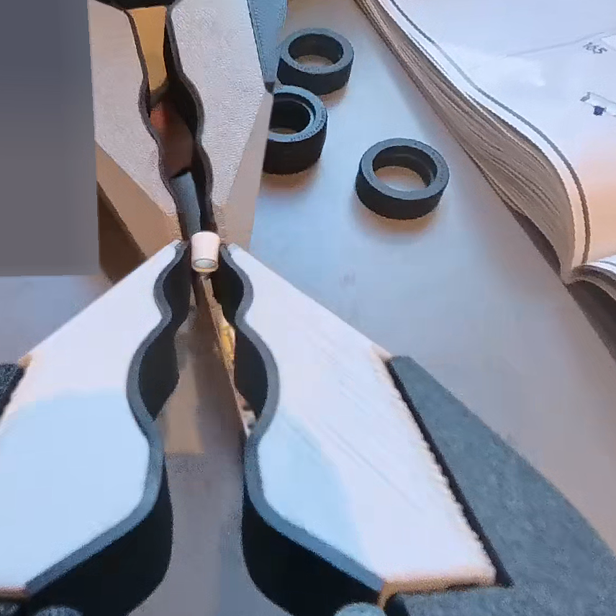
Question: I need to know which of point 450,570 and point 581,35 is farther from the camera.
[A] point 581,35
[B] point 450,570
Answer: [A]

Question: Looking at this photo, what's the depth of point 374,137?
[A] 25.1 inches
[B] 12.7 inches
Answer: [B]

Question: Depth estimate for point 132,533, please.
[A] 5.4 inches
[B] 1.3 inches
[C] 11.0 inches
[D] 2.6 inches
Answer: [D]

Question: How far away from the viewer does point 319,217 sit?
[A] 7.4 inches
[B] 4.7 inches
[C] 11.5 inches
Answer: [C]

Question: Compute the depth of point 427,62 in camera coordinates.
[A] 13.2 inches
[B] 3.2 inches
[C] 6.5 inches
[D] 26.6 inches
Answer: [A]

